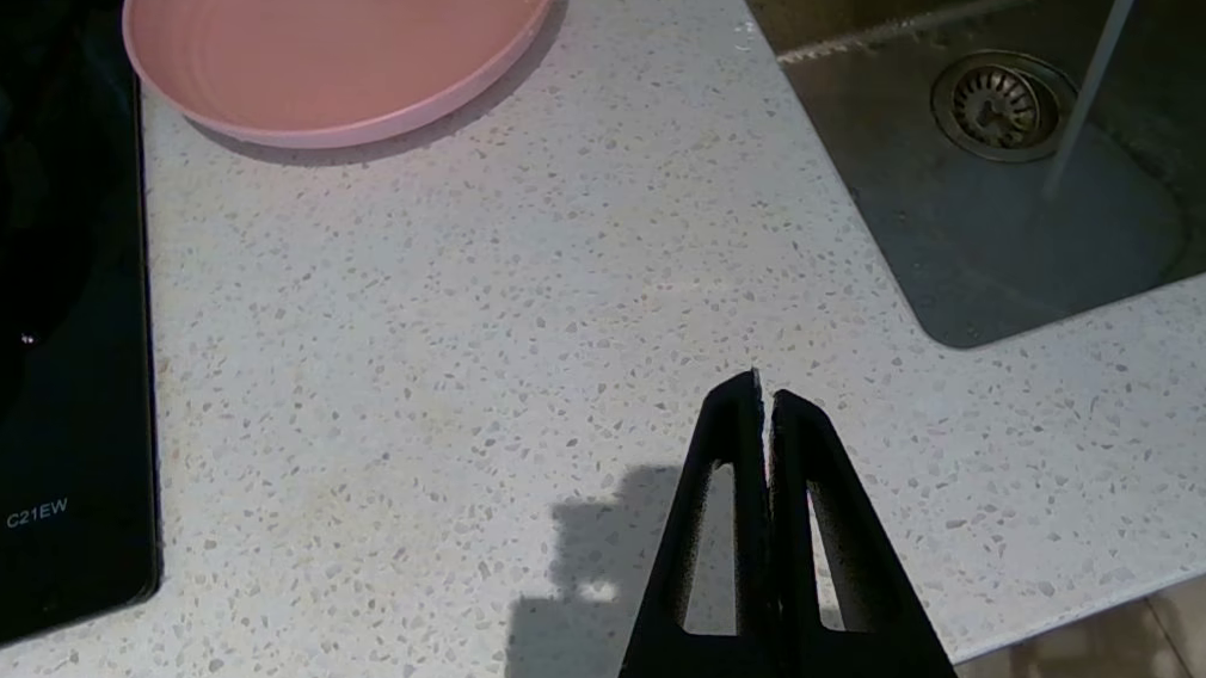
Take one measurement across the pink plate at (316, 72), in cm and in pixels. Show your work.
Physical size ≈ 15.2 cm
Endpoints: (137, 72), (504, 72)
Size in pixels = 504 − 137 = 367 px
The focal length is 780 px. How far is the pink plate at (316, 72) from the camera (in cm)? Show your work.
Depth = focal length × physical size / size in pixels = 780 × 15.2 / 367 = 32.3 cm
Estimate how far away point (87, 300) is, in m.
0.311
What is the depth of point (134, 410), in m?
0.291
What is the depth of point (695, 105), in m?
0.346
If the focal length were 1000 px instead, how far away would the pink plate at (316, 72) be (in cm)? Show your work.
Depth = focal length × physical size / size in pixels = 1000 × 15.2 / 367 = 41.4 cm
